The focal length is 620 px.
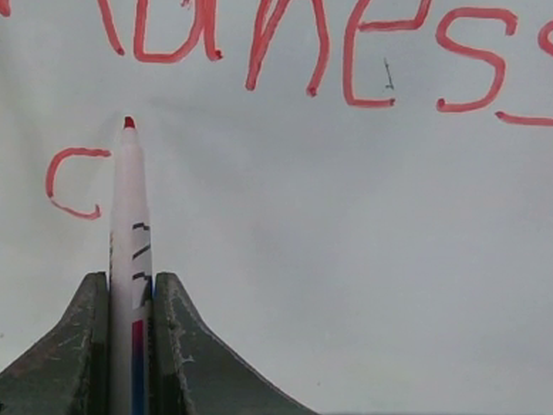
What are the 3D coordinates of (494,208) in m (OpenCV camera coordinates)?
(0.074, 0.000, 0.231)

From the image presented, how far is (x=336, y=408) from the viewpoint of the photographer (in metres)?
0.323

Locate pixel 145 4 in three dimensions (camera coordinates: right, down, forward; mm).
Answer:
(-36, -56, 165)

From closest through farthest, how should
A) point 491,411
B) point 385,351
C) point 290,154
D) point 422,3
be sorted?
point 422,3, point 290,154, point 385,351, point 491,411

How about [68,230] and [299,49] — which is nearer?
[299,49]

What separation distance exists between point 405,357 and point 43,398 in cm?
24.3

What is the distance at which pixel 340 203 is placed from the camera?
224 mm

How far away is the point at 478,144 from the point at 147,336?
0.137 metres

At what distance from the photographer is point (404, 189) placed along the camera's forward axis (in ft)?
0.727

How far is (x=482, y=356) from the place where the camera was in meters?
0.297

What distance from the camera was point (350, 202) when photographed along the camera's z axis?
223 millimetres

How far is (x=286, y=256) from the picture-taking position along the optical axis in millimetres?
241

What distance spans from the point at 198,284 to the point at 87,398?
17.8 centimetres

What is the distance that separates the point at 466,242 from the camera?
0.242 meters

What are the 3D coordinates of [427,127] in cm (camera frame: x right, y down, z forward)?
(4.6, -2.5, 20.4)

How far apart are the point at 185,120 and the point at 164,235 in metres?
0.053

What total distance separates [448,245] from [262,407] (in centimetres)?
18.1

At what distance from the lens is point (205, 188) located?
0.700ft

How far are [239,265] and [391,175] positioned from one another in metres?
0.067

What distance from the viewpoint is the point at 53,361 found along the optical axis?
3.30 inches

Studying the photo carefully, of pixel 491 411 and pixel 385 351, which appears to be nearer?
pixel 385 351

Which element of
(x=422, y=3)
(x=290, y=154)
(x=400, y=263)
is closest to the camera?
(x=422, y=3)

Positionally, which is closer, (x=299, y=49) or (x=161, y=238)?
(x=299, y=49)
